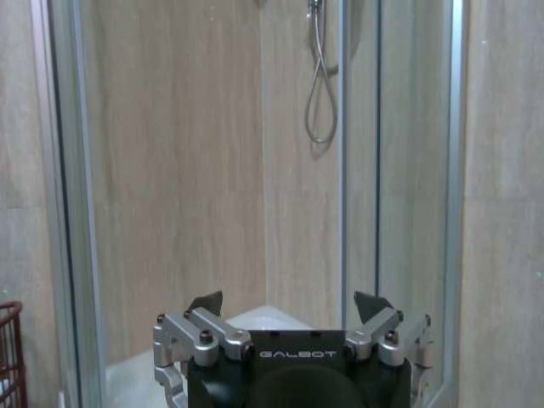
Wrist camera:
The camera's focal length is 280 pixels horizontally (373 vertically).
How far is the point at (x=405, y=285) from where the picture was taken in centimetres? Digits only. 88.9
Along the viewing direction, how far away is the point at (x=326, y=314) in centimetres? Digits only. 113.4
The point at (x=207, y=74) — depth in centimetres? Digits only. 110.8
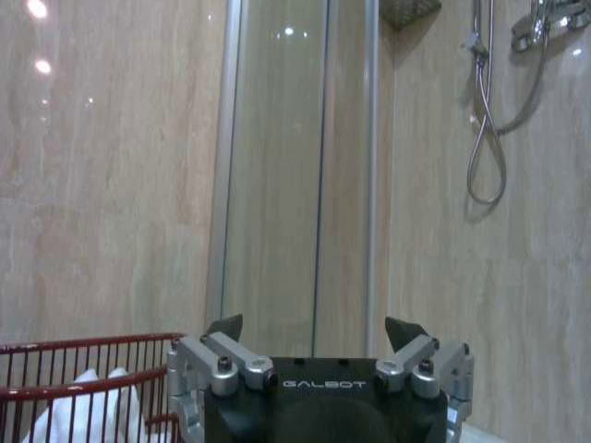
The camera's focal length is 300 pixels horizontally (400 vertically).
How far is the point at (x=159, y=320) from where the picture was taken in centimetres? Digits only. 71.7
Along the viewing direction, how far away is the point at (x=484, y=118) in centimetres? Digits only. 114.2
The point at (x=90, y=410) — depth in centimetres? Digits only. 43.0
